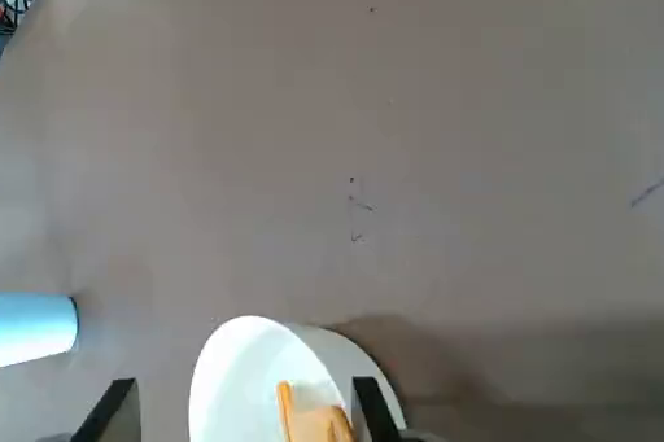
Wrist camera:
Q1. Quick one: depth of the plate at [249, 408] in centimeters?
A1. about 26.9 cm

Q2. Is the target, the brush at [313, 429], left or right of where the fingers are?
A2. right

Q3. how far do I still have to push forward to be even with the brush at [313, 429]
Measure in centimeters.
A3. about 6.7 cm

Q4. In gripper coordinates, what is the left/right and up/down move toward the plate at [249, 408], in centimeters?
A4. left 0.6 cm / down 6.2 cm

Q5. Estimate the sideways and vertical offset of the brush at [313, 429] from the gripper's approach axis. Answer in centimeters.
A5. right 2.5 cm / down 5.1 cm

